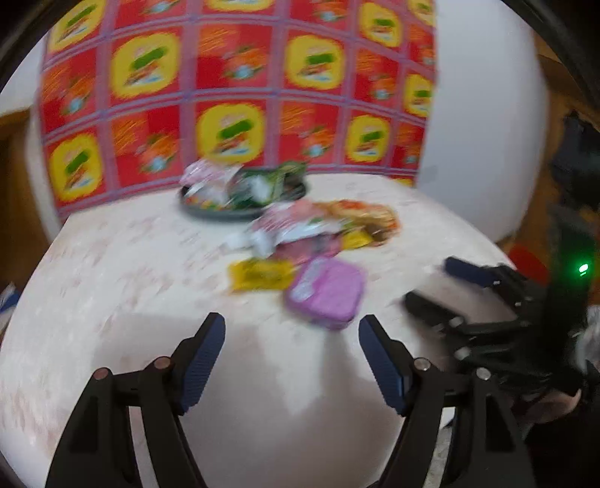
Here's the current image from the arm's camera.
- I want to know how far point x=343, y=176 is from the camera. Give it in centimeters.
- ~42.5 cm
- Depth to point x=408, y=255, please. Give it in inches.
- ~8.7 in
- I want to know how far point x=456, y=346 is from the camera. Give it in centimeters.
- ~10.1 cm
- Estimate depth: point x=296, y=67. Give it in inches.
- ~11.9 in
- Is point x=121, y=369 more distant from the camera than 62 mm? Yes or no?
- Yes
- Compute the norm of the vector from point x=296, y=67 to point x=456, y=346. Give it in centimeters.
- ~44.2 cm
